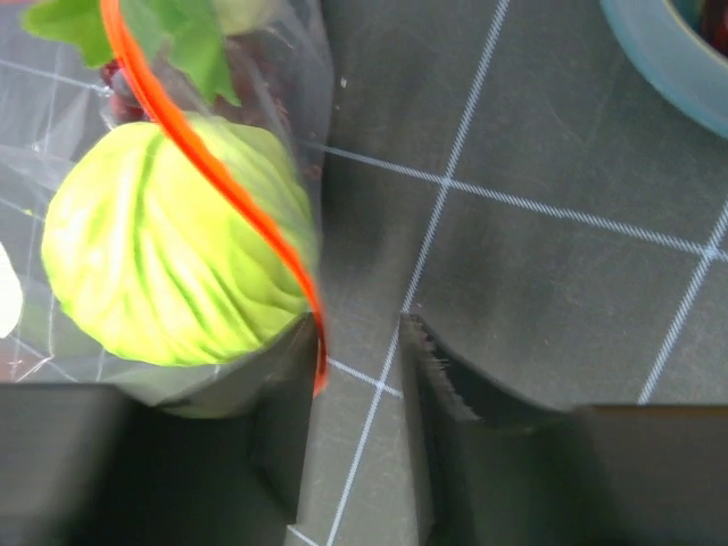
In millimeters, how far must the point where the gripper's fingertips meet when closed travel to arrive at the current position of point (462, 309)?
79

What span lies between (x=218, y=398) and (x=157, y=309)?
0.08 metres

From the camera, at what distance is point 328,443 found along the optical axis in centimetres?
24.7

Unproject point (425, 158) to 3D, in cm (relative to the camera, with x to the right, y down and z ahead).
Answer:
(2.9, -5.5, 21.5)

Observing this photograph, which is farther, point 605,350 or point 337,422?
point 337,422

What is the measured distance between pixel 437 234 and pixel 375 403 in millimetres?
93

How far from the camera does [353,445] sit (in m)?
0.24

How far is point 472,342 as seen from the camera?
0.689ft

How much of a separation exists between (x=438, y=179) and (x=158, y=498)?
18.8 centimetres

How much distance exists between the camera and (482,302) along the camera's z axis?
0.680 feet

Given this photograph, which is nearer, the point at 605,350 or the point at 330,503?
the point at 605,350

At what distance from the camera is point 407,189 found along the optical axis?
21.9cm

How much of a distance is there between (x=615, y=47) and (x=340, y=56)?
128 mm

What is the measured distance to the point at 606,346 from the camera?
18.6cm

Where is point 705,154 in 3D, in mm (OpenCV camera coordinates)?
(130, -45, 168)

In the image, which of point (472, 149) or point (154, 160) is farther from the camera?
point (472, 149)

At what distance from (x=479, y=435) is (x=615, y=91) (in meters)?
0.18

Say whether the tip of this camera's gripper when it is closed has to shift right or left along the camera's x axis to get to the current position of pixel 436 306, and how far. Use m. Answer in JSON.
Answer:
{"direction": "right", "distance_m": 0.037}

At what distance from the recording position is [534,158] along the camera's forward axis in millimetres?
194

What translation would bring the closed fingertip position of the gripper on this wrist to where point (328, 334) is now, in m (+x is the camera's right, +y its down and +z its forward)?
(-0.018, 0.016, 0.094)

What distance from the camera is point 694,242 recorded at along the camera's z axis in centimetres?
17.1

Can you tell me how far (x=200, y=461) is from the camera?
5.2cm

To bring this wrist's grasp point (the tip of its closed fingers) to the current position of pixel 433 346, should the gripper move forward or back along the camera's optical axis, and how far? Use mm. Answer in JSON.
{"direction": "back", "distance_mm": 38}

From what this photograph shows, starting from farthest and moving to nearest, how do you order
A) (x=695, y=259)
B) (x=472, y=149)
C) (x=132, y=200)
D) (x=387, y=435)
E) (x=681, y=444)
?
1. (x=387, y=435)
2. (x=472, y=149)
3. (x=695, y=259)
4. (x=132, y=200)
5. (x=681, y=444)

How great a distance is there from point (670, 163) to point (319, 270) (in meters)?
0.17

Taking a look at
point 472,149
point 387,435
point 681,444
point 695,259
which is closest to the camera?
point 681,444

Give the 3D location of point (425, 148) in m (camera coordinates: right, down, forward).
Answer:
(0.029, -0.060, 0.214)
